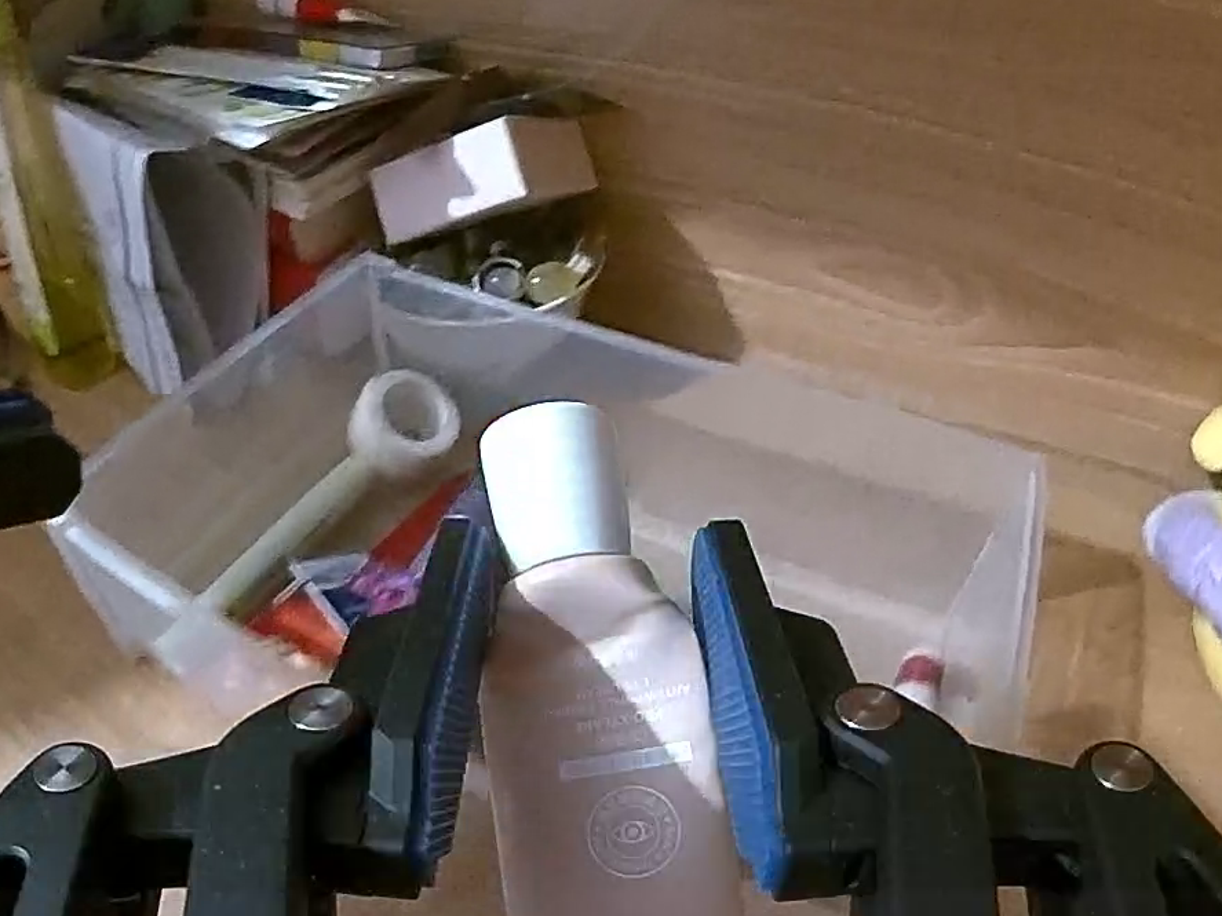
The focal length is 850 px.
1. In this picture, how far from the camera is the white box at pixel (517, 160)? Answer in a sentence.
It's about 32.5 centimetres away.
2. How wide is the white box at pixel (517, 160) from the gripper's point of view? Tell me briefly.
roughly 3.5 centimetres
3. Let me know the depth of the small white-capped bottle at pixel (616, 850). Tell me briefly.
8.9 centimetres.
4. How much length does the white box at pixel (517, 160) have? Answer in a sentence.
That's around 9.6 centimetres.
